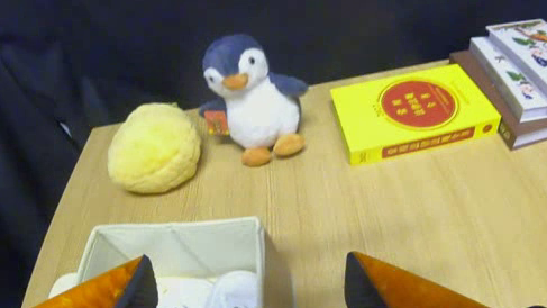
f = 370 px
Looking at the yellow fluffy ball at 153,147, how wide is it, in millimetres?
Roughly 152 millimetres
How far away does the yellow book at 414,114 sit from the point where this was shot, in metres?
Roughly 0.55 metres
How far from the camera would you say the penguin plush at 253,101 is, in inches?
Roughly 22 inches
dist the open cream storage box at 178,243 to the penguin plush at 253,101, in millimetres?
Roughly 281 millimetres
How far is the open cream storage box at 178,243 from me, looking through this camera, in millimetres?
Roughly 367 millimetres
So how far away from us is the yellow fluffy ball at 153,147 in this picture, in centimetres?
Roughly 55 centimetres
